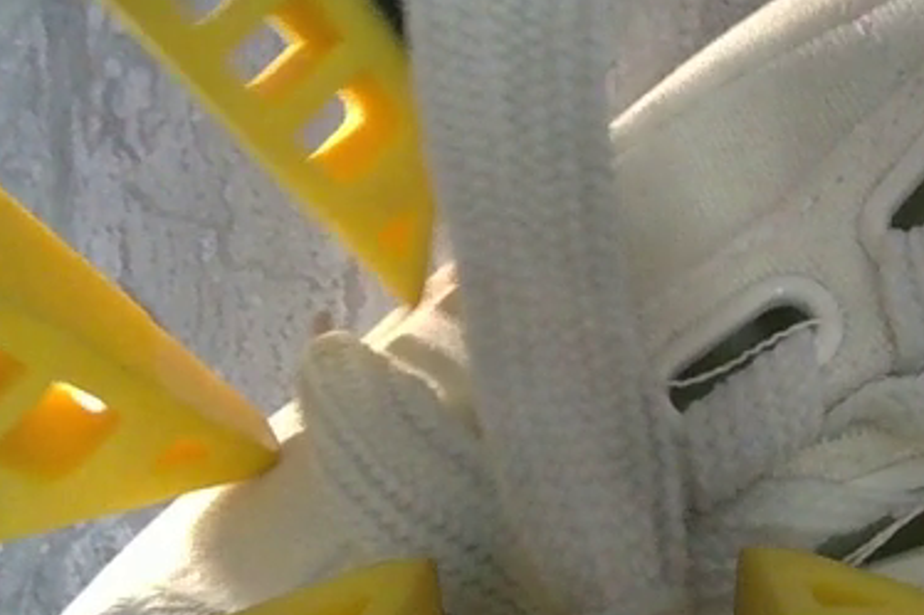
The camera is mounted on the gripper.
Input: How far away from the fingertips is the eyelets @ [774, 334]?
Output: ~3.3 centimeters.
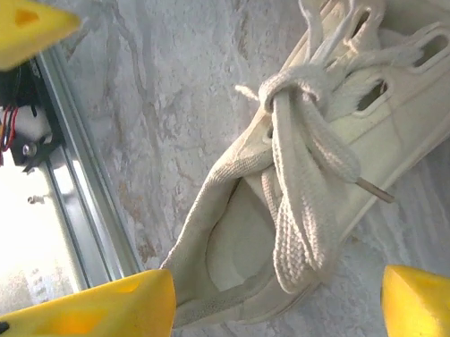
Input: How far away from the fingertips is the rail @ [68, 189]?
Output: ~31.5 centimeters.
